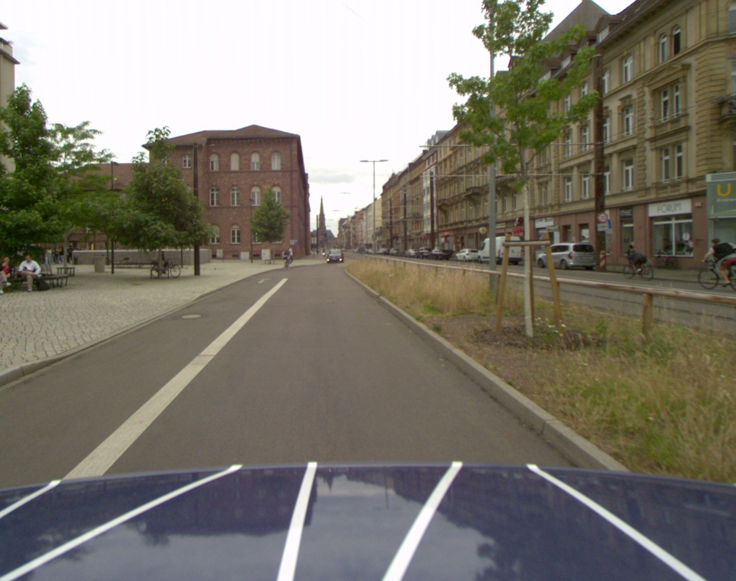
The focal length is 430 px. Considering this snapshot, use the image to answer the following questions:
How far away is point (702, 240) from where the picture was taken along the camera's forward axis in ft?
81.8

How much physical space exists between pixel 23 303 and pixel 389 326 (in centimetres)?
1130

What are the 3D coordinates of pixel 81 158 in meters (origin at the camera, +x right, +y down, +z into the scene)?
(-15.27, -6.97, 20.34)

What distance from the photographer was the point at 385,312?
1109cm

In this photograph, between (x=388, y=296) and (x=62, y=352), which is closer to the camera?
(x=62, y=352)

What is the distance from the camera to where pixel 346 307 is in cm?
1195

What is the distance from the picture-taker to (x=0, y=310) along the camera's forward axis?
10.7 m

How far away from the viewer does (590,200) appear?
34207mm

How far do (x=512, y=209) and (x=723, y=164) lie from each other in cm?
2310

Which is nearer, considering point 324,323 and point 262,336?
point 262,336

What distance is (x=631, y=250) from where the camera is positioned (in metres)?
27.6

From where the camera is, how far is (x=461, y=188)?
6170 cm

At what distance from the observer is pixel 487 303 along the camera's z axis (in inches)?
409

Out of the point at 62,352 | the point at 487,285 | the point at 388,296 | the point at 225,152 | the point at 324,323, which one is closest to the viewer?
the point at 62,352

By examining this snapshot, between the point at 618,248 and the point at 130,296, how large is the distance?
30.6 metres

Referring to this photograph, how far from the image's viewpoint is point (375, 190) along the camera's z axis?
34.9 metres

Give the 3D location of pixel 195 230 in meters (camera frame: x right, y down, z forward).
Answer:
(-9.11, -3.10, 21.18)

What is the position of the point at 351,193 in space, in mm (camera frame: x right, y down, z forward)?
(-3059, -14886, 64224)

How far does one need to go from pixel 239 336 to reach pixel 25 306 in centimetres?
827

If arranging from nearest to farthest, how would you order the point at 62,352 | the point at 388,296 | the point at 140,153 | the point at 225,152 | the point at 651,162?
the point at 62,352, the point at 388,296, the point at 140,153, the point at 651,162, the point at 225,152

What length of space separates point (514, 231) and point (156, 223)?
122 feet

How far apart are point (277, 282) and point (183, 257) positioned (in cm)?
1772

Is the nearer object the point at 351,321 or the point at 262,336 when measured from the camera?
the point at 262,336
